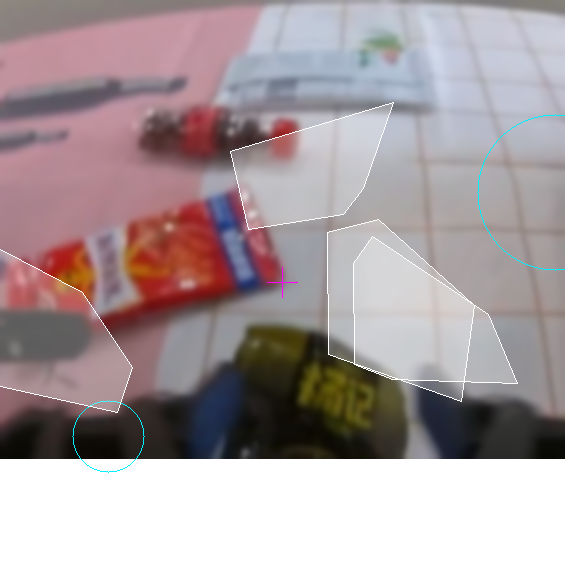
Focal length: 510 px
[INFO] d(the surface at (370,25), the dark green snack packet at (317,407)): 330 mm
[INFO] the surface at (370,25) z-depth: 376 mm
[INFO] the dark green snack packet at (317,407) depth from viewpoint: 123 mm
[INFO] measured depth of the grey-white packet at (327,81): 313 mm
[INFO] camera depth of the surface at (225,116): 276 mm
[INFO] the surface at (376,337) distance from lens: 210 mm
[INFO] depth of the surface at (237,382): 116 mm
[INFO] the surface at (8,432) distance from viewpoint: 75 mm
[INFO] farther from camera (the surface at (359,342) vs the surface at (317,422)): the surface at (359,342)
